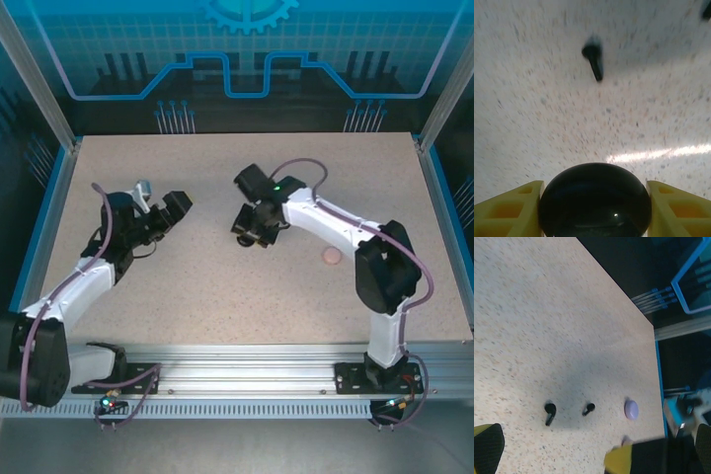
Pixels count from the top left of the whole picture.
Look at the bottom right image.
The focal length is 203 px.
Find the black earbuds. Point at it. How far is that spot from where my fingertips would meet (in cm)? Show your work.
Where the fingertips would meet: pixel (599, 435), depth: about 9.3 cm
Black earbuds: pixel (550, 413), depth: about 30.2 cm
Forward = object depth - fingertip depth = 30.2 - 9.3 = 20.9 cm
Right of the fingertips: about -7.2 cm
Down from the fingertips: about 4.4 cm
Distance = sqrt(forward^2 + right^2 + down^2) = sqrt(20.9^2 + (-7.2)^2 + 4.4^2) = 22.5 cm
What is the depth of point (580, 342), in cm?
40.3
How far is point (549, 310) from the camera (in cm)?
34.6
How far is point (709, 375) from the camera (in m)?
0.77
